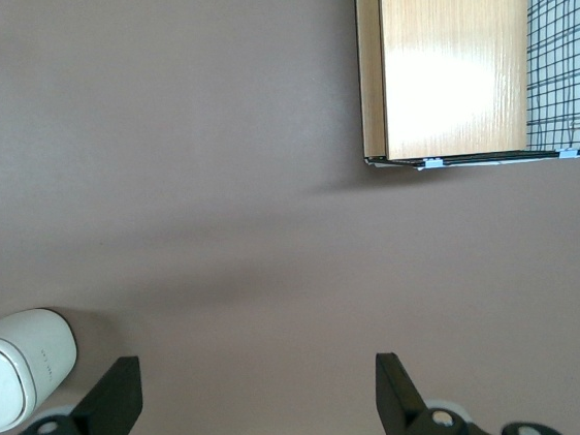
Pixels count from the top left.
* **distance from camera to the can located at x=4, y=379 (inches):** 19.9
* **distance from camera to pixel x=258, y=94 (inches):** 23.1
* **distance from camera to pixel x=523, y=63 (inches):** 17.0
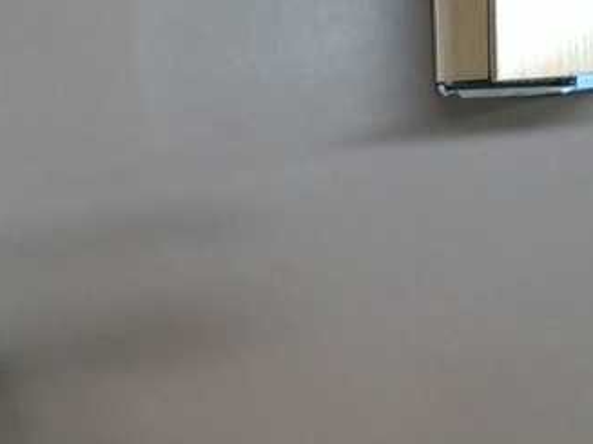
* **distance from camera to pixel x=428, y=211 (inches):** 24.9
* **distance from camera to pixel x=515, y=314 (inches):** 25.7
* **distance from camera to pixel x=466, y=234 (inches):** 25.1
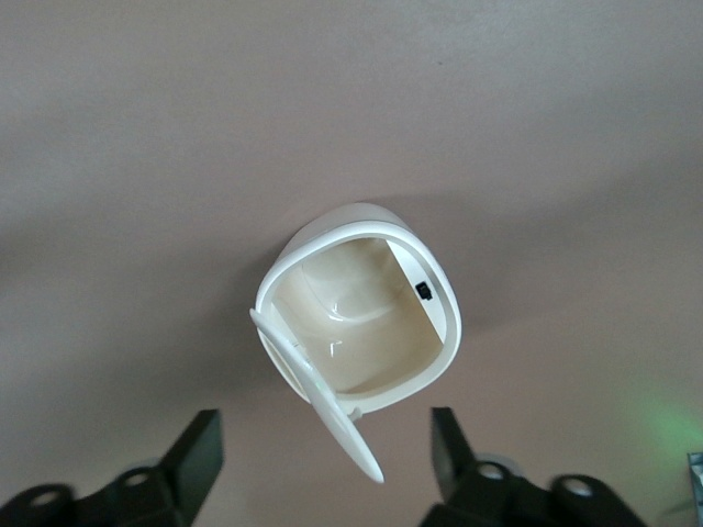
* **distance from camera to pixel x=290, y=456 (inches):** 18.8
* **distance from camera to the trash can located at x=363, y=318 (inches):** 16.1
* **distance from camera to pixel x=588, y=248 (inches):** 16.2
